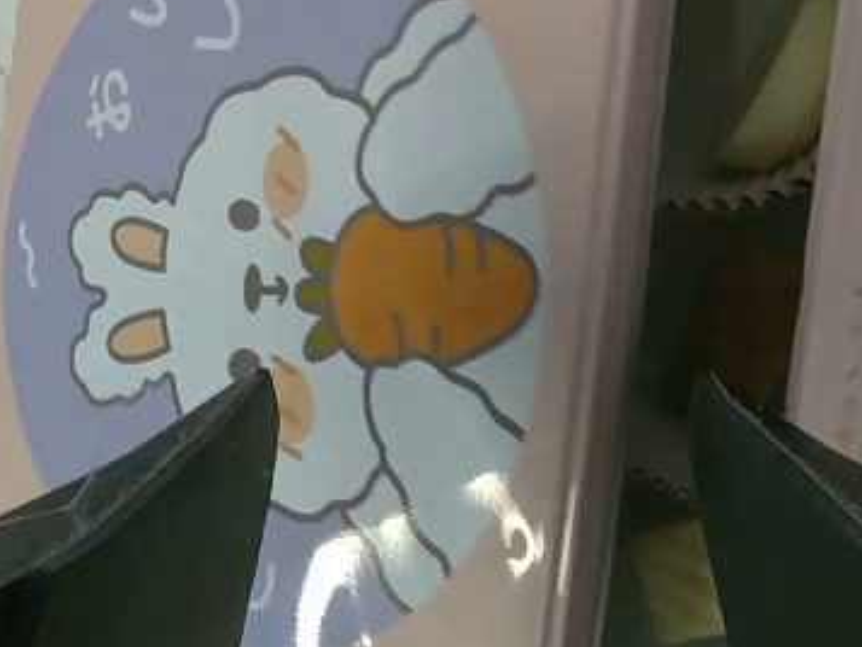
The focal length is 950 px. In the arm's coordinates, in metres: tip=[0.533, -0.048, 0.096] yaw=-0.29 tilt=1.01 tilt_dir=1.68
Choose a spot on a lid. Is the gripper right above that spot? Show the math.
Lid: at (336, 88)
Where the gripper would land: (496, 398)
Error right in the image ≈ -0.034 m
Error up in the image ≈ 0.055 m
Image right, in the arm's axes = (cos(yaw), sin(yaw)) = (cos(-0.29), sin(-0.29)) = (0.958, -0.286)
Image up, in the arm's axes = (-sin(yaw), cos(yaw)) = (0.286, 0.958)
Move = error right × image right + error up × image up = -0.034 × (0.958, -0.286) + 0.055 × (0.286, 0.958) = (-0.017, 0.062) m
Goal = tip + move = (0.533, -0.048) + (-0.017, 0.062) = (0.516, 0.014) m
Distance to move = √((-0.017)² + 0.062²) = 0.064 m
Lined up (within 0.02 m)? 0.064 ≥ 0.02, so no
